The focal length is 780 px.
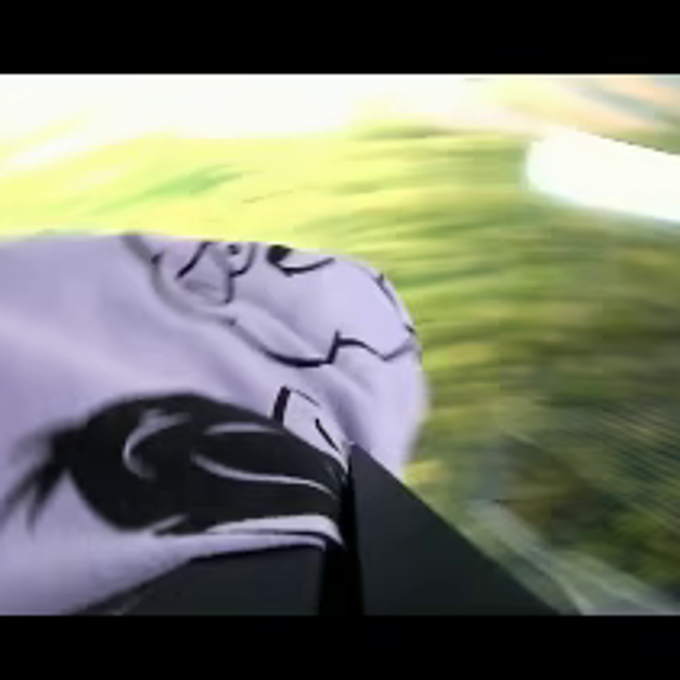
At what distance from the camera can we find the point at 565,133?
42.3 cm

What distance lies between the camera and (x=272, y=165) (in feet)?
1.091

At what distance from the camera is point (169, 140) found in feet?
1.009

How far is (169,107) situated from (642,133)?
28.4 cm

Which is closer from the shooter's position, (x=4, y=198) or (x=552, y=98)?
(x=4, y=198)

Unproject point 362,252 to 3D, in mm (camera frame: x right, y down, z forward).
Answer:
(10, -40, 357)

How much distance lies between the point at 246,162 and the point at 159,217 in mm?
46

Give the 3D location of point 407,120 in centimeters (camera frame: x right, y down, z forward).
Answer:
(3.2, -10.4, 36.9)

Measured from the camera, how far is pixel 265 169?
33.1 centimetres

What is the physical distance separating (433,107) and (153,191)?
0.149m

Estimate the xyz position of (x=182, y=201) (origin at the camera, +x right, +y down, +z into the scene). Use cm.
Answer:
(-6.3, -5.6, 31.1)

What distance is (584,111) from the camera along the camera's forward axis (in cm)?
43.1

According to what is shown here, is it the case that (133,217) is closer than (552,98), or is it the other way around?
(133,217)

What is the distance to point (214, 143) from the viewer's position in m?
0.318

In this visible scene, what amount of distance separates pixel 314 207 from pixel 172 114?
73 millimetres

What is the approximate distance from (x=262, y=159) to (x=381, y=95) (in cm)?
7.0

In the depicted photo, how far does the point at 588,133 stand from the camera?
431mm

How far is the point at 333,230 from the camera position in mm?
350

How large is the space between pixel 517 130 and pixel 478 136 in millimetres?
27

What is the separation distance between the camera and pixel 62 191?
0.286 meters
